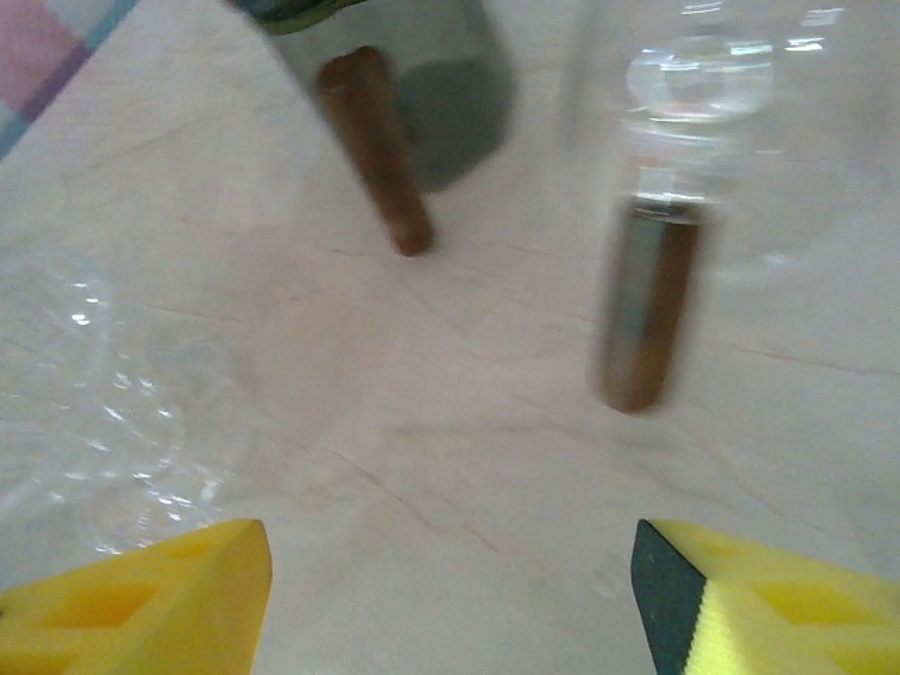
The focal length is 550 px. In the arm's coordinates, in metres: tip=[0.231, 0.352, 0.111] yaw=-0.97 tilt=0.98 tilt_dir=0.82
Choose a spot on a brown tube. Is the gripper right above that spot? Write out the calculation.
Brown tube: pixel (357, 92)
Where the gripper would land: (549, 585)
Error right in the image: about -0.030 m
Error up in the image: about 0.132 m
Image right, in the arm's axes = (cos(yaw), sin(yaw)) = (cos(-0.97), sin(-0.97)) = (0.565, -0.825)
Image up, in the arm's axes = (-sin(yaw), cos(yaw)) = (0.825, 0.565)
Move = error right * image right + error up * image up = -0.030 * (0.565, -0.825) + 0.132 * (0.825, 0.565) = (0.092, 0.099) m
Target = tip + move = (0.231, 0.352) + (0.092, 0.099) = (0.323, 0.451) m
Length of the move = sqrt(0.092^2 + 0.099^2) = 0.135 m
Lined up (within 0.02 m)? 0.135 >= 0.02, so no
